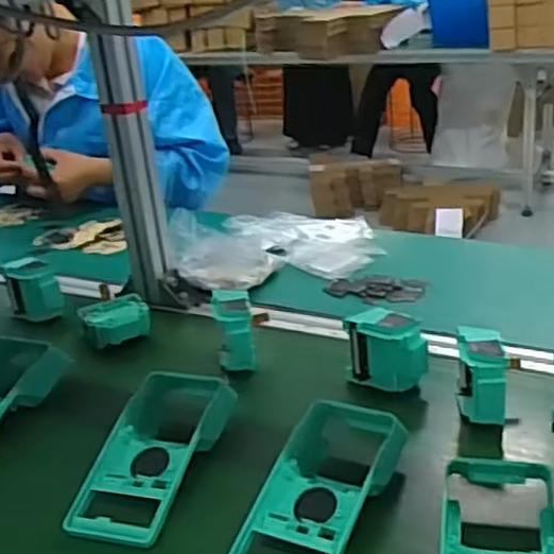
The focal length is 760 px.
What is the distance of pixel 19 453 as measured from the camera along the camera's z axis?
81.9cm

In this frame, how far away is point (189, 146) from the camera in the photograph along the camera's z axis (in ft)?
5.051

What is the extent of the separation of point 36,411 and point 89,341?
15.3 centimetres

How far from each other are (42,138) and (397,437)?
1092 millimetres

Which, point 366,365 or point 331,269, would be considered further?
point 331,269

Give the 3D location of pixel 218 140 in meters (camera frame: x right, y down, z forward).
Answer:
(-0.122, -0.284, 1.583)

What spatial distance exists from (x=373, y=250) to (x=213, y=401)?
501mm

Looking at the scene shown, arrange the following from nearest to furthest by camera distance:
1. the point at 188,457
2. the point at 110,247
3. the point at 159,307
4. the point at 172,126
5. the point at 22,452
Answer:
the point at 188,457 < the point at 22,452 < the point at 159,307 < the point at 110,247 < the point at 172,126

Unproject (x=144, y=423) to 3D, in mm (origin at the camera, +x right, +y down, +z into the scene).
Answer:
(-127, 142, 753)

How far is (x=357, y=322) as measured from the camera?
0.789 m

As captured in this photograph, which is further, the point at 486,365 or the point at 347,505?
the point at 486,365

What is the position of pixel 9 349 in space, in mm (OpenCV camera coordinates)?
(-309, 84, 905)

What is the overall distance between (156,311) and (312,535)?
0.522 meters

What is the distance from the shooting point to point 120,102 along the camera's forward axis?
94.7 centimetres

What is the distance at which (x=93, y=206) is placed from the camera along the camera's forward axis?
1536 millimetres

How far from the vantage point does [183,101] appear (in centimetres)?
154.4

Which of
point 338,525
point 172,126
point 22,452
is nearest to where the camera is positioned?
point 338,525

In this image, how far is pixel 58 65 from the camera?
58.46 inches

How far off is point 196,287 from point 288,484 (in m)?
0.479

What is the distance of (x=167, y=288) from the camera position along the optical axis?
3.480 ft

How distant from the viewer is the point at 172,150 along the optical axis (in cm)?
152.3

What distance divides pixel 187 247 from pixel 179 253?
0.042 feet
